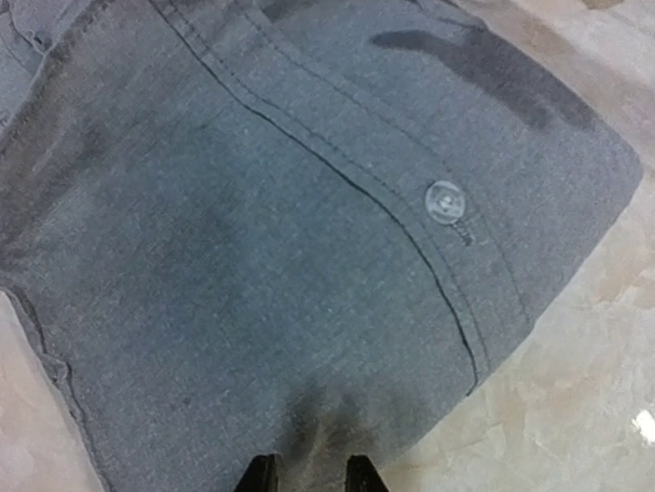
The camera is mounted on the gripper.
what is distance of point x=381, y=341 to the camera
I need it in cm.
around 12.3 cm
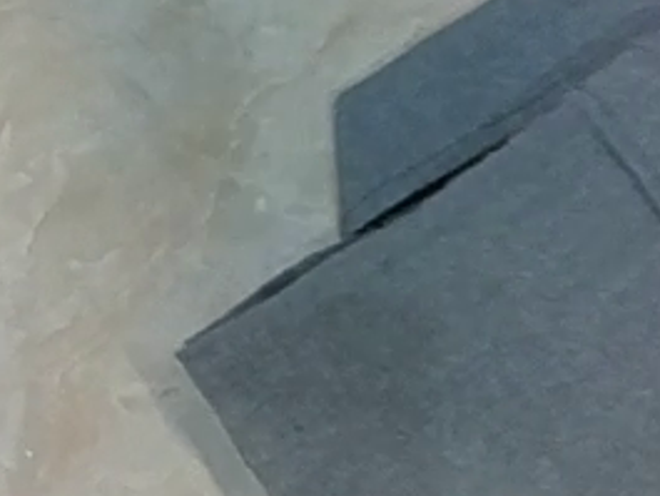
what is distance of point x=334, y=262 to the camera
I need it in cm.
around 22.0 cm
